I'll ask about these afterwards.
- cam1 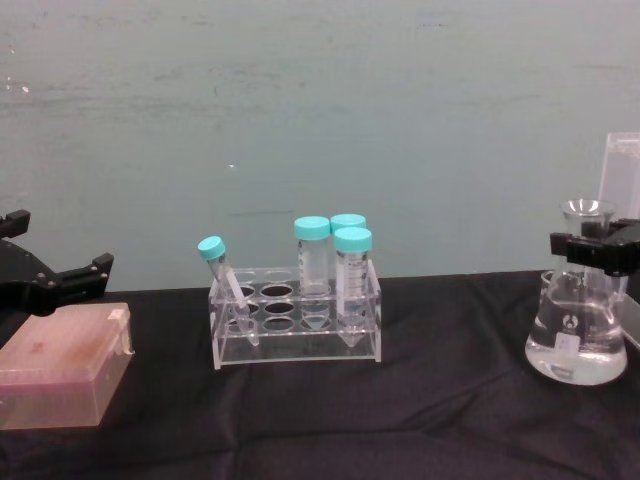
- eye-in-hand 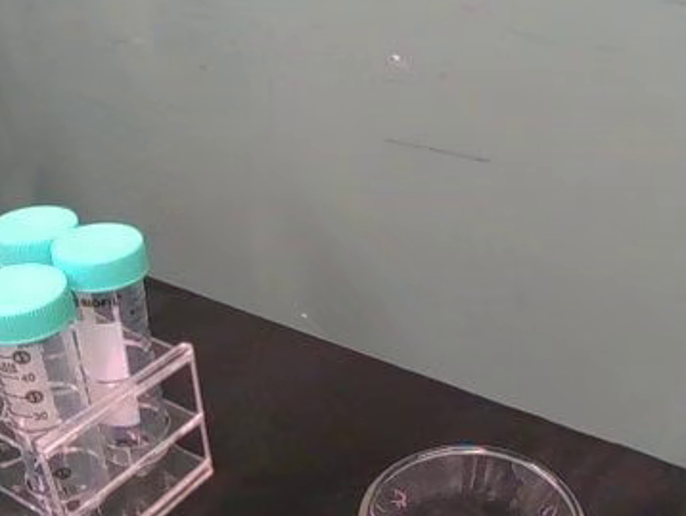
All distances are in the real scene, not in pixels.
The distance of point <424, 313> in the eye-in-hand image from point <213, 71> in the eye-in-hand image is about 372 mm.
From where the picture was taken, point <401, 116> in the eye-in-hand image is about 788 mm away.
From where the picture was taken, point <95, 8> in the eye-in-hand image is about 966 mm away.
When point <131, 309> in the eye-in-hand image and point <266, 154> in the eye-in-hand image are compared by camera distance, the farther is point <266, 154> in the eye-in-hand image.
